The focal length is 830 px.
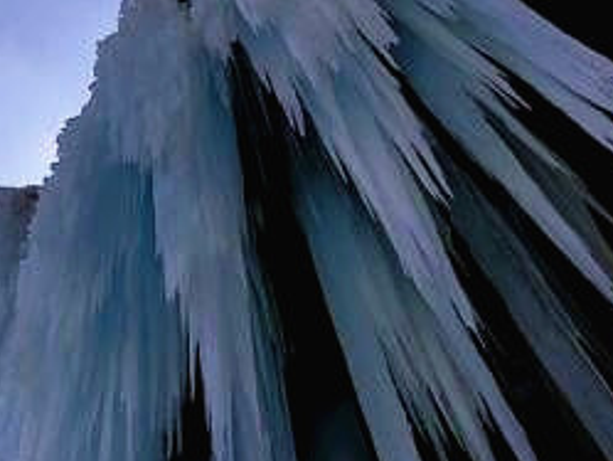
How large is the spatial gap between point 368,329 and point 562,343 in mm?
519

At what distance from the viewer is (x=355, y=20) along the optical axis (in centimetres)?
206

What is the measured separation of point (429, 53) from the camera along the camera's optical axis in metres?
2.16

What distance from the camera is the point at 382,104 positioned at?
2.09m

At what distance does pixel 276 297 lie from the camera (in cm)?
268

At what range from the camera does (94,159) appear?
249cm

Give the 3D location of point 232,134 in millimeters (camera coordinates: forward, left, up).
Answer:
(2396, 219, 278)

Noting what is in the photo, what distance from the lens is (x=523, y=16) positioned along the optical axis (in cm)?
196

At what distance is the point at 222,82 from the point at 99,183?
0.48m

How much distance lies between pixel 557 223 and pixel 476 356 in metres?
0.35

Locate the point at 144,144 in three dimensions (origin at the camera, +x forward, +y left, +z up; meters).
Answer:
(2.36, 0.47, 0.25)

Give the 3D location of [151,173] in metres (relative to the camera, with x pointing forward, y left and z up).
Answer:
(2.45, 0.47, 0.17)

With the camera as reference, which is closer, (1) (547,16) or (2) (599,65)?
(2) (599,65)

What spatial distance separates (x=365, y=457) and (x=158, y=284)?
920 millimetres

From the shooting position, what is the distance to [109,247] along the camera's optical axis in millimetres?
2385

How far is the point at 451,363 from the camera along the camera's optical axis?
213cm

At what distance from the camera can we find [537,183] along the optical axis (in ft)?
7.32

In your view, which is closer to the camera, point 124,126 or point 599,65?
point 599,65

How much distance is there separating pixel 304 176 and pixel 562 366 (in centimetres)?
85

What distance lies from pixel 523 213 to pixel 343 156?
533mm
